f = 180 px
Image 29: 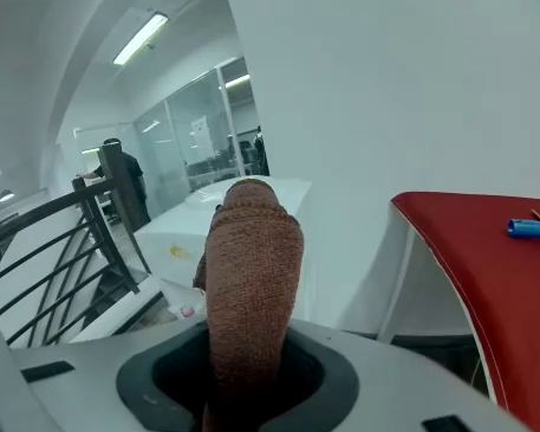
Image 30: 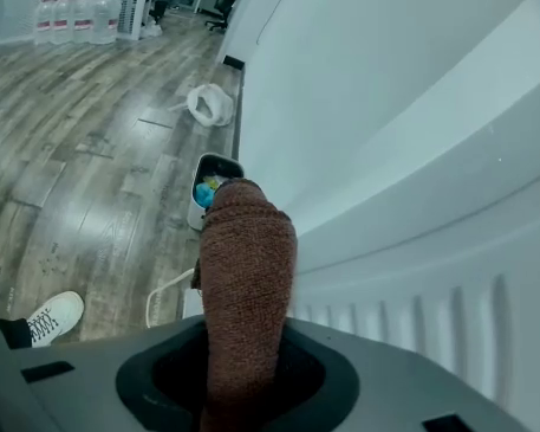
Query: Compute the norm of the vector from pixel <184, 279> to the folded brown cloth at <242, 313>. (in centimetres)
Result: 58.1 centimeters.
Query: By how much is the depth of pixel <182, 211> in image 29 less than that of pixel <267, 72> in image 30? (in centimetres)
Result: 44.4 centimeters.
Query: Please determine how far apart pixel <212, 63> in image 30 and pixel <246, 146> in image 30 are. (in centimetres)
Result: 142.3 centimeters.
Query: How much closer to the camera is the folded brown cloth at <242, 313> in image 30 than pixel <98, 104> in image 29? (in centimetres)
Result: 222.3 centimeters.
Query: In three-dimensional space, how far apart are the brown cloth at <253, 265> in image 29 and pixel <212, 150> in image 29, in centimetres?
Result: 309.0 centimeters.
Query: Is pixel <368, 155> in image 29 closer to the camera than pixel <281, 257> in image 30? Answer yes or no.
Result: No.
